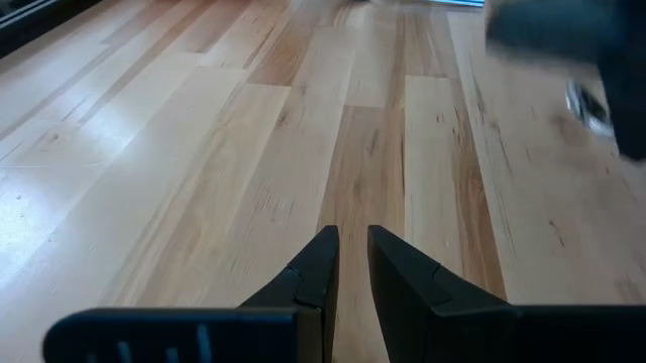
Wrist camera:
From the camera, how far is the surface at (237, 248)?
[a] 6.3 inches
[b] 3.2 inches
a
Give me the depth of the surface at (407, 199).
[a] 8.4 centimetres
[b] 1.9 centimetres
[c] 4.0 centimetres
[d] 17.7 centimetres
d
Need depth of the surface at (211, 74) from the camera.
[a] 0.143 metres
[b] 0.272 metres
b
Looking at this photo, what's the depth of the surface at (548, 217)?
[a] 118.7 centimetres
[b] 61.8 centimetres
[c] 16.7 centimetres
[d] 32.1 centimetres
c
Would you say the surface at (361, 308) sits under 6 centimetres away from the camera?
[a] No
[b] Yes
a
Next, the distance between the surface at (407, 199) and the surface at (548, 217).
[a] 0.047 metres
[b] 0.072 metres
b
